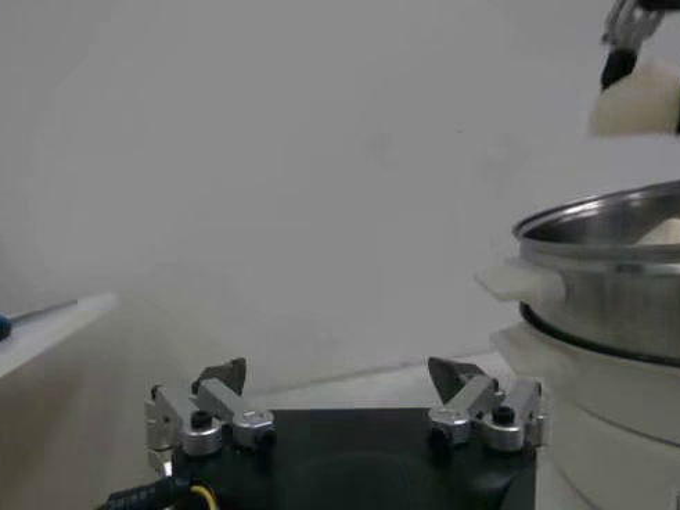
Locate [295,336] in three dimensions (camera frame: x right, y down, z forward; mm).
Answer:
(-67, 121, 677)

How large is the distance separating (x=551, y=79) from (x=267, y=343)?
541 mm

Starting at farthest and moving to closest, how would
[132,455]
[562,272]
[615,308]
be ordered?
[132,455], [562,272], [615,308]

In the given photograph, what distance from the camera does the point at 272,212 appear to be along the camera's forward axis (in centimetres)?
64.8

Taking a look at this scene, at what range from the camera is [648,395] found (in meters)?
0.29

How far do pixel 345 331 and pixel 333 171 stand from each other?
23.5 centimetres

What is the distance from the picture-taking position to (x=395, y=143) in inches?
25.04

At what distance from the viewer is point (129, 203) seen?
2.109 feet

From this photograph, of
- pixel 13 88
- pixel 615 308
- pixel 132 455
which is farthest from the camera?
pixel 132 455

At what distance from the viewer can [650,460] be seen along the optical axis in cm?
30.7

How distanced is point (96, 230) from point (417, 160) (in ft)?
1.56

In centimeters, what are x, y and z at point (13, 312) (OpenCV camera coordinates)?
(-50.2, 8.8, 66.4)

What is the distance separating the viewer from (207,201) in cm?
64.4

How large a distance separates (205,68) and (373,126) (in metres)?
0.24

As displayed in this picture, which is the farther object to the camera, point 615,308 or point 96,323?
point 96,323

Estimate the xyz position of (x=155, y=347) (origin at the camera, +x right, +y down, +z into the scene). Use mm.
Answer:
(-282, 141, 678)

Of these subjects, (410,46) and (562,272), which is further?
(410,46)

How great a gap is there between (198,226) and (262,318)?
16.3 centimetres

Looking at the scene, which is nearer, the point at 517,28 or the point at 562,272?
the point at 562,272

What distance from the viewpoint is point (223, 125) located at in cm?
62.9

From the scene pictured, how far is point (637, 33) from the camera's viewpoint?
1.221 feet

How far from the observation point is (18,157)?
0.63 meters

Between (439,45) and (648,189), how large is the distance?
0.32 meters
